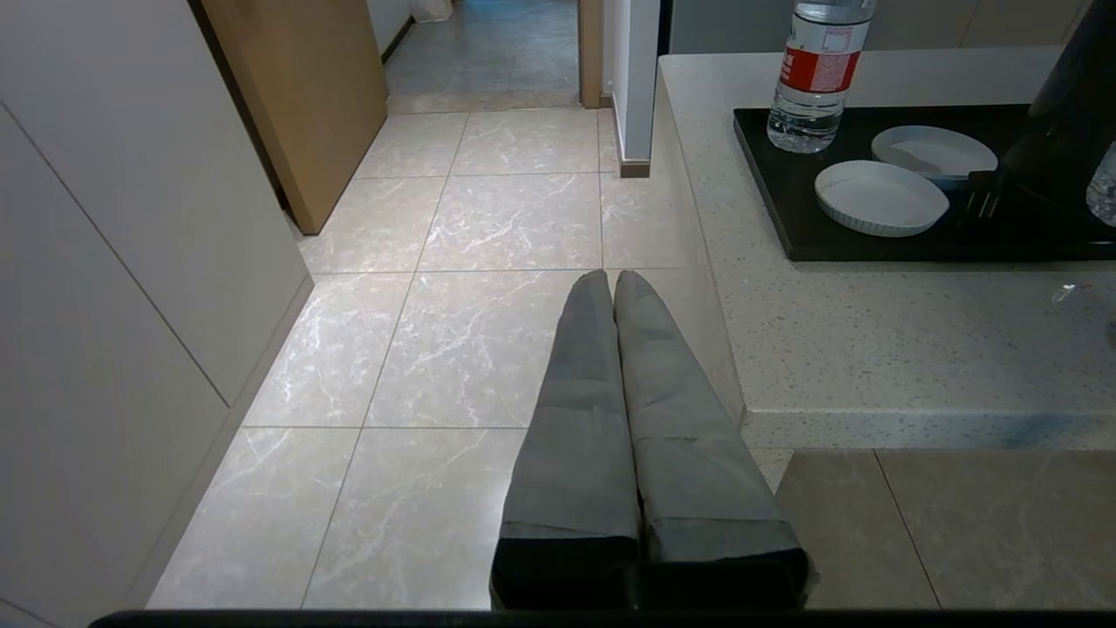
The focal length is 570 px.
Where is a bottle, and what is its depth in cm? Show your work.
Position in the image: (812, 75)
Opposite edges: (782, 63), (850, 80)
Size in pixels = √((850 − 782)² + (80 − 63)²) = 70 px
Real size ≈ 6.2 cm
Depth = focal length × real size ÷ size in pixels = 570 × 6.2 ÷ 70 = 50.5 cm
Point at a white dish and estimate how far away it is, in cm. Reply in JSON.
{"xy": [877, 197], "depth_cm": 48.8}
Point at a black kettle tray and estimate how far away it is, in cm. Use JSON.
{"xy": [1032, 234], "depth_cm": 45.4}
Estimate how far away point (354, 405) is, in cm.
146.0
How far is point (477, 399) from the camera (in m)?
1.475
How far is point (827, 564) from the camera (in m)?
1.092
